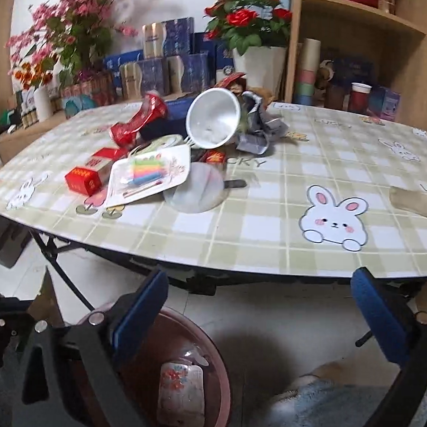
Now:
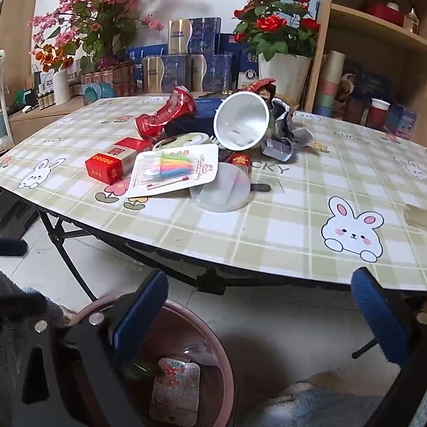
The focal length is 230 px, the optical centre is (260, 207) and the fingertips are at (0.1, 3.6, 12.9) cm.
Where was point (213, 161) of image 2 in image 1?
[185, 162]
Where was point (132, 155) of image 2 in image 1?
[108, 164]
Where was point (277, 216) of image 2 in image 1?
[253, 211]
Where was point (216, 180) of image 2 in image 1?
[188, 181]
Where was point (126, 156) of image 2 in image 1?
[103, 166]
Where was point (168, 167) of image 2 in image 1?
[142, 173]
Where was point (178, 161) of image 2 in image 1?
[150, 165]
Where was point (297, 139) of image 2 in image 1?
[274, 130]
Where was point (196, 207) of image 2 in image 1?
[171, 210]
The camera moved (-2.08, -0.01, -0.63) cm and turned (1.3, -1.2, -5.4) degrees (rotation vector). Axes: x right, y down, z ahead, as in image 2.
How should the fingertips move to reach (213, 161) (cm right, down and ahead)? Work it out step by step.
In image 1: (185, 162)
Lens distortion: too large to triangulate
Depth ≈ 25.7 cm
Right of the camera ≈ -5.4 cm
Down from the camera ≈ -5.3 cm
From the fingertips = (right, down, depth) - fingertips = (-5.4, -5.3, 25.7) - (0.1, 3.6, 12.9) = (-5.5, -8.9, 12.8) cm
Is that point where the fingertips would close? no
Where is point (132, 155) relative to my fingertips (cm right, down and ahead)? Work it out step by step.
In image 1: (108, 164)
Lens distortion: too large to triangulate
Depth ≈ 26.6 cm
Right of the camera ≈ -17.0 cm
Down from the camera ≈ -7.0 cm
From the fingertips = (right, down, depth) - fingertips = (-17.0, -7.0, 26.6) - (0.1, 3.6, 12.9) = (-17.1, -10.6, 13.7) cm
Is that point where the fingertips would close? no
